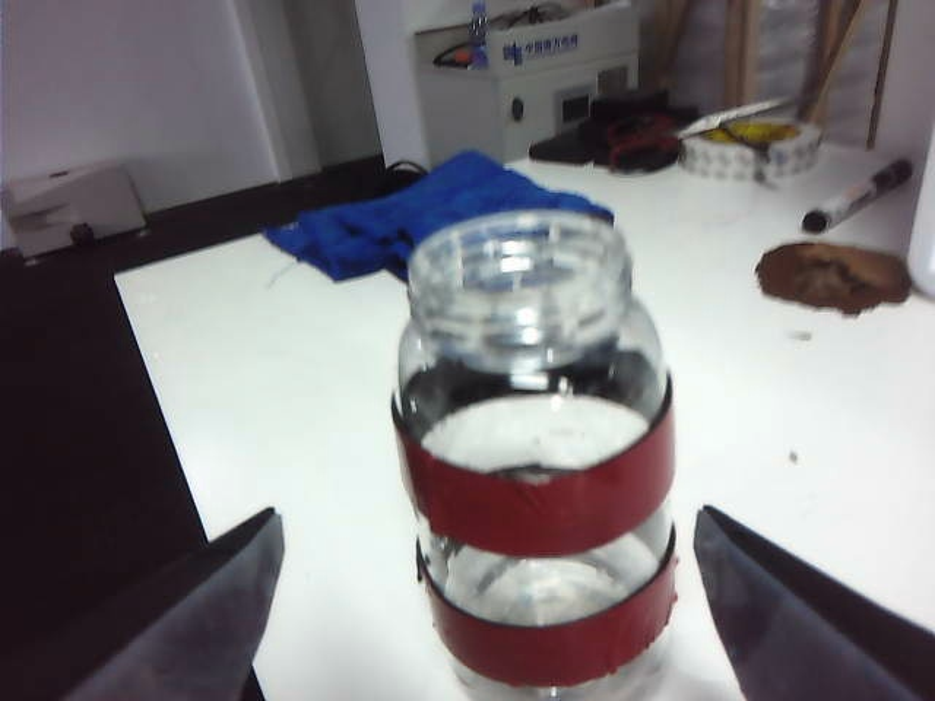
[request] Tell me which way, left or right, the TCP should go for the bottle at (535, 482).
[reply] Right
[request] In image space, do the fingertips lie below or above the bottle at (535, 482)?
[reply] Below
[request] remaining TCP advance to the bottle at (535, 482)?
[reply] Roughly 33 mm
